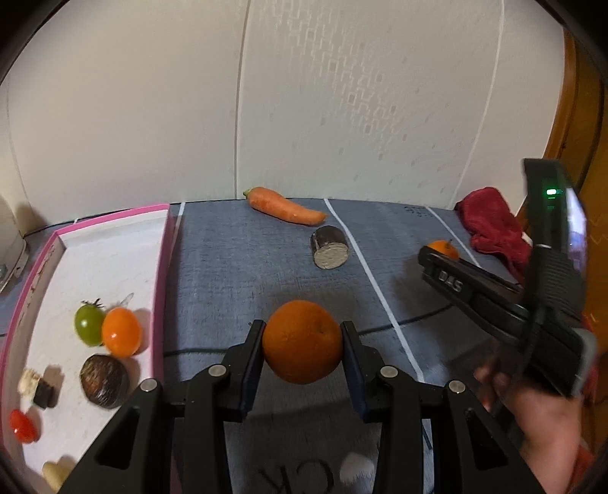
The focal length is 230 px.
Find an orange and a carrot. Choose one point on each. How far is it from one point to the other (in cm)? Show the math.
Orange: at (301, 341), depth ≈ 9.4 cm
Carrot: at (282, 207), depth ≈ 26.6 cm
Gap in the image plane ≈ 10.1 cm
Depth gap = 26.6 - 9.4 = 17.2 cm
Total distance = √(gap in the image plane² + depth gap²) = √(10.1² + 17.2²) = 19.9 cm
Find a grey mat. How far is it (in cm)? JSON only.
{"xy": [235, 266], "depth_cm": 21.4}
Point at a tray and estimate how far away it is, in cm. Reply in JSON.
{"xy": [163, 266], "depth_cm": 17.6}
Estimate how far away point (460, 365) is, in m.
0.16
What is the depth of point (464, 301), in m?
0.10
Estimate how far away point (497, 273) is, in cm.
26.9
